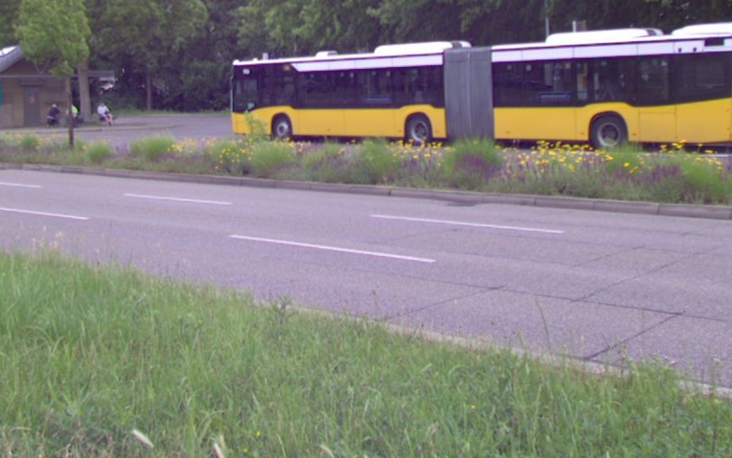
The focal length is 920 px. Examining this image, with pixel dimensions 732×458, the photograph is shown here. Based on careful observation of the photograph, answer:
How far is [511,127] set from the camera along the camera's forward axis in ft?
84.6

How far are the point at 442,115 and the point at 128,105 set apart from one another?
55.4 m

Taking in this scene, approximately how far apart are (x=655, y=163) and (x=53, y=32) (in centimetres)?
1687

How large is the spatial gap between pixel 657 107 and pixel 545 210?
9.89 m

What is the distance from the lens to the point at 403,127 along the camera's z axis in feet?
92.6

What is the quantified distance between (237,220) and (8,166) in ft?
50.7

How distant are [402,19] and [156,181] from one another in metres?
15.9

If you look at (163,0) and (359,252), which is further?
(163,0)

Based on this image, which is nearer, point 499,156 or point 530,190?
point 530,190

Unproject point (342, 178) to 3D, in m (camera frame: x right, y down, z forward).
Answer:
(-0.49, -0.98, 18.18)

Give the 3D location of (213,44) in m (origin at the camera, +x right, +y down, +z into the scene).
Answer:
(-12.08, -14.03, 70.45)

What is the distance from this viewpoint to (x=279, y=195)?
1732cm

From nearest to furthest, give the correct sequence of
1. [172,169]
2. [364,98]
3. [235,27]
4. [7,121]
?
[172,169], [364,98], [7,121], [235,27]

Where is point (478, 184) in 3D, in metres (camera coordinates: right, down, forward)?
(1.94, -0.79, 16.32)

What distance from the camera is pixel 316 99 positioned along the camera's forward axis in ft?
107

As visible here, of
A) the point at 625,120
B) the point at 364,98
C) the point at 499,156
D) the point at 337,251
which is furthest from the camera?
the point at 364,98

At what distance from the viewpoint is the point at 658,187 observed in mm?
14344

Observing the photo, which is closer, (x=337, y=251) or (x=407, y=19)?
(x=337, y=251)

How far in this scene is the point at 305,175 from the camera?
1891 cm

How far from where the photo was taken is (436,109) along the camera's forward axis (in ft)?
89.6

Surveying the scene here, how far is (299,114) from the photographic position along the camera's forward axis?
3090 cm

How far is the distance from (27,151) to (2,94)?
87.0 ft

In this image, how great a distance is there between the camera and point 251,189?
754 inches
